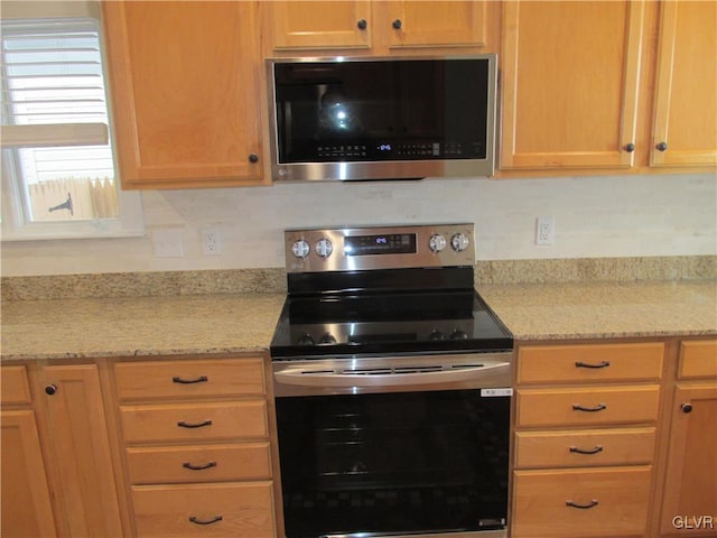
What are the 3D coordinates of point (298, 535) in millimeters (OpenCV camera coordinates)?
(-196, 868, 1669)

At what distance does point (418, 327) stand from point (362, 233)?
497mm

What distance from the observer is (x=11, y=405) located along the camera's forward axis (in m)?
1.56

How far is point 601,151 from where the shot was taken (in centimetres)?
172

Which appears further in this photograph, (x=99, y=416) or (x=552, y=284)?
(x=552, y=284)

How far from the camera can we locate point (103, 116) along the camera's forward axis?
6.41 feet

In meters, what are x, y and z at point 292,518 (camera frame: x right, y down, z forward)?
(-0.21, 0.81, 1.65)

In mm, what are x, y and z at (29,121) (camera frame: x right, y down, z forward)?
(-1267, -568, 1972)

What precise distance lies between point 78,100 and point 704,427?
2.46 meters

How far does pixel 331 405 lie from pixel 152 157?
99 cm

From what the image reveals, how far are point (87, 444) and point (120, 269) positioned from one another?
73cm

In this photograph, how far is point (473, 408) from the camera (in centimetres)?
158

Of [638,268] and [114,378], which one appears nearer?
[114,378]

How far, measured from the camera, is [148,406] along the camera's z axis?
1.58m

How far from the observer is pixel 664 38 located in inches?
64.8

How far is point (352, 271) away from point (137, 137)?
0.89 m

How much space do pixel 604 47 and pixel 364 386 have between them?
1.32 meters

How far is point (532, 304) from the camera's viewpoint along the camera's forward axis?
1.84 m

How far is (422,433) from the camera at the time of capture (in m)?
1.61

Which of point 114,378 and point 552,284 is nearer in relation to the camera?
point 114,378

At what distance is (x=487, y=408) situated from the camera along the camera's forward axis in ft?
5.20
